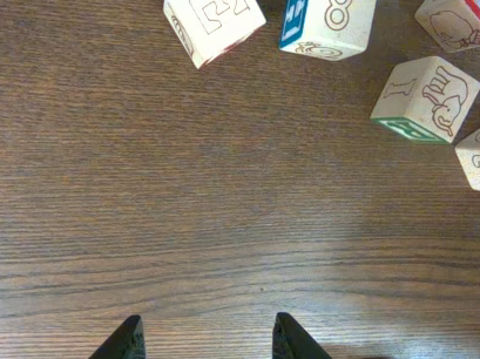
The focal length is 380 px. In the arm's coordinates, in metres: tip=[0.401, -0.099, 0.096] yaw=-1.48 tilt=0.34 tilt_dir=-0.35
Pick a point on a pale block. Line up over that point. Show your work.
Pale block: at (428, 94)
Spot straight below the gripper: (180, 235)
Gap right in the image ≈ 0.113 m
Gap up in the image ≈ 0.071 m
Image right, in the arm's axes = (cos(yaw), sin(yaw)) = (cos(-1.48), sin(-1.48)) = (0.091, -0.996)
Image up, in the arm's axes = (-sin(yaw), cos(yaw)) = (0.996, 0.091)
Move = gap right * image right + gap up * image up = 0.113 * (0.091, -0.996) + 0.071 * (0.996, 0.091) = (0.081, -0.106) m
Target = tip + move = (0.401, -0.099) + (0.081, -0.106) = (0.482, -0.205) m
Distance to move = sqrt(0.081^2 + (-0.106)^2) = 0.133 m
Lined up already (within 0.02 m)? 0.133 >= 0.02, so no
